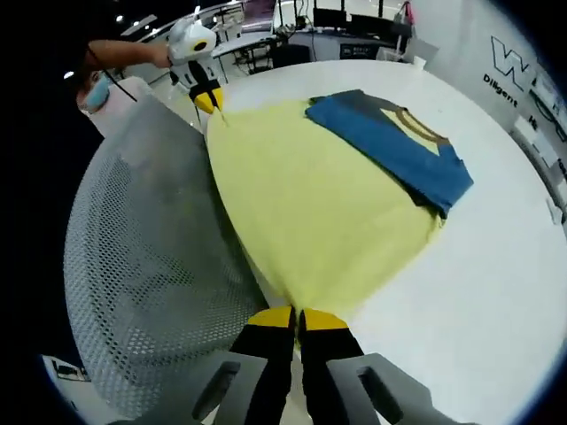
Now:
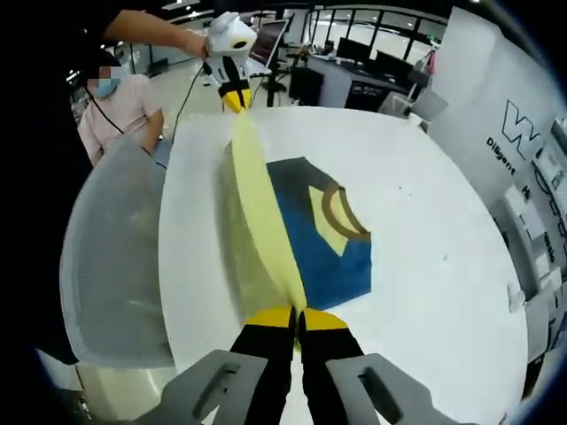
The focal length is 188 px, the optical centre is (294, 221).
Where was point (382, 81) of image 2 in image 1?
[368, 40]
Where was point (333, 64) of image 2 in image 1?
[315, 34]
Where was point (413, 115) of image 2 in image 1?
[416, 58]
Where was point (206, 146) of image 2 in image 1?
[241, 101]
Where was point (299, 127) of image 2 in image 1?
[326, 74]
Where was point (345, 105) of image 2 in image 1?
hidden
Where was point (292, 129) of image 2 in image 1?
[322, 76]
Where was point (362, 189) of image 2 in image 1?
[413, 112]
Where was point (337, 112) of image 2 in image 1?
[352, 62]
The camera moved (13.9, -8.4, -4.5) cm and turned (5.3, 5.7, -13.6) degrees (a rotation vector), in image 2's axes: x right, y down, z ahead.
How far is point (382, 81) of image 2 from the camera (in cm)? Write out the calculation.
Same point in image 1: (368, 40)
Lens distortion: too large to triangulate
Estimated depth ≈ 159.1 cm
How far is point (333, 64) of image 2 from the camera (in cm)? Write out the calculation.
Same point in image 1: (315, 34)
Lens distortion: too large to triangulate
Estimated depth ≈ 167.8 cm
